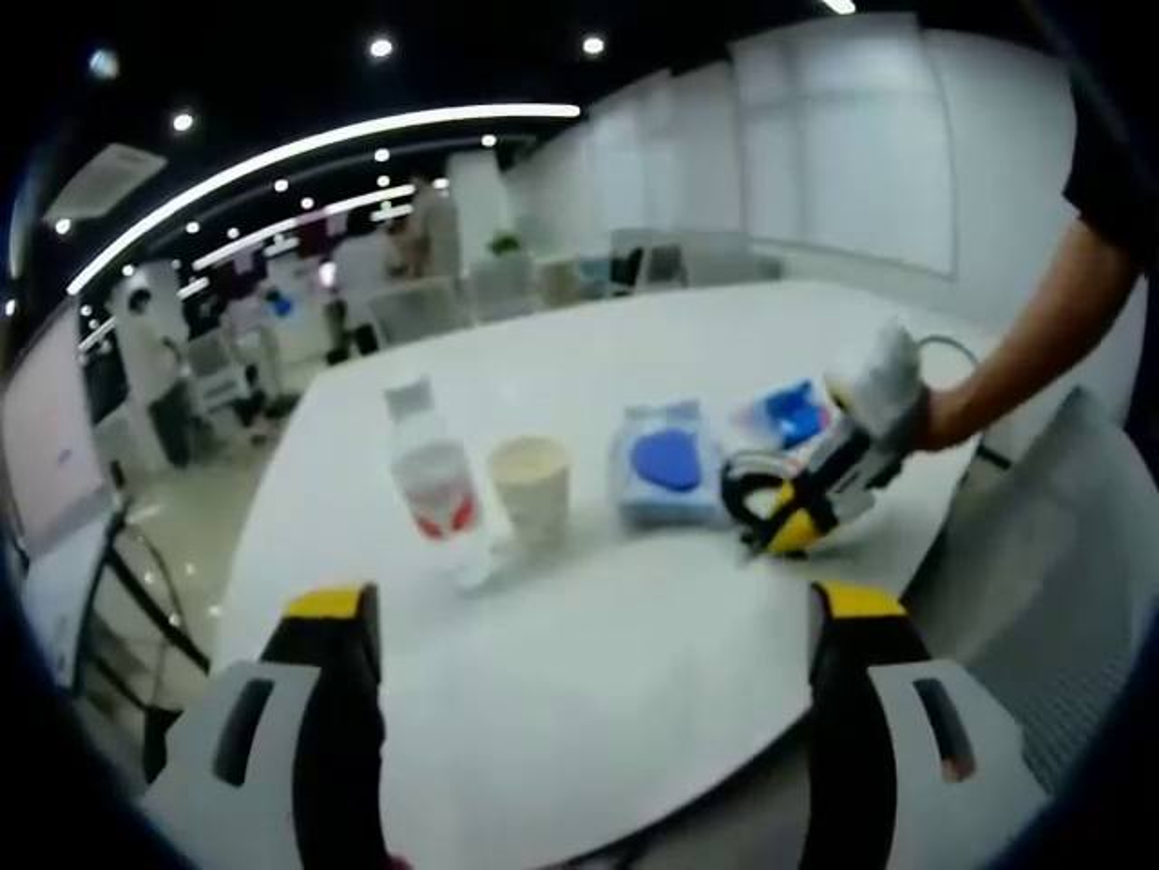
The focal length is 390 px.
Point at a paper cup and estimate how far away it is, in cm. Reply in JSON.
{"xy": [529, 466], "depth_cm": 30.7}
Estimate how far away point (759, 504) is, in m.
0.354
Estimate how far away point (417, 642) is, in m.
0.243
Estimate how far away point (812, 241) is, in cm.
208.8
